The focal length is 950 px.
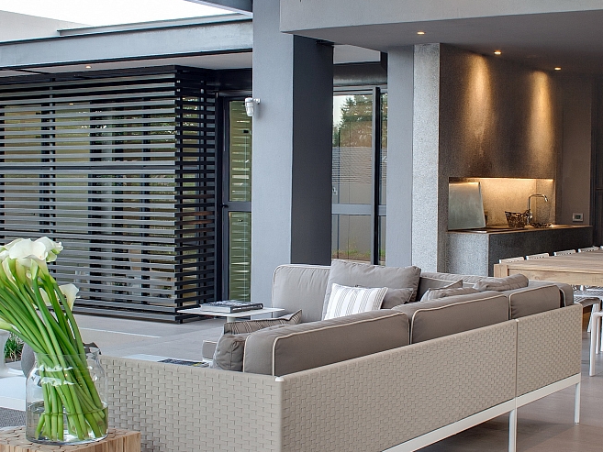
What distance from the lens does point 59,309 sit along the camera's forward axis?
125 inches

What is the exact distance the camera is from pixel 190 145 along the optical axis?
10.9 meters

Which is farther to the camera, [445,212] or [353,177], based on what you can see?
[353,177]

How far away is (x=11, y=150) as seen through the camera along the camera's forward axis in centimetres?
1223

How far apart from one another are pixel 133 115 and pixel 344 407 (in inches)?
316

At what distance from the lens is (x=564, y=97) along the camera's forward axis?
11.5m

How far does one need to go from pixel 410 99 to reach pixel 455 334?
187 inches

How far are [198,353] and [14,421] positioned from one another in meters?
2.44

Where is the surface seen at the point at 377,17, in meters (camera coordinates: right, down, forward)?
(0.61, -1.68, 7.63)

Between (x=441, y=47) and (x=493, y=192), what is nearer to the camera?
(x=441, y=47)

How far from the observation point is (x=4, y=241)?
40.3ft

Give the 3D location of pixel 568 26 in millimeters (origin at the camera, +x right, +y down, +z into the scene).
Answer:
(2166, -1624, 7629)

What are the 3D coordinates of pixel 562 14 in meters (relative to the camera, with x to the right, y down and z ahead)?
(1.94, -1.58, 7.02)

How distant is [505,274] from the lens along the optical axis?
752cm

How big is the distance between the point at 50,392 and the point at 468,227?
6874mm

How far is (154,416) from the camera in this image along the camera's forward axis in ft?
12.1

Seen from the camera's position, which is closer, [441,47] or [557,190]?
[441,47]

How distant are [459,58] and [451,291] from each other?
4.36 meters

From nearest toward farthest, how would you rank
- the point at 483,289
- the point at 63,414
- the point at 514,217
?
the point at 63,414, the point at 483,289, the point at 514,217

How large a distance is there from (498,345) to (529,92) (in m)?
6.32

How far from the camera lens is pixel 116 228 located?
11.3 metres

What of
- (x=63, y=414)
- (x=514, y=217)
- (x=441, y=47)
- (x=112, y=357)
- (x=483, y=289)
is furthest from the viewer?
(x=514, y=217)

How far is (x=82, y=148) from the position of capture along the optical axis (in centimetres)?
1170
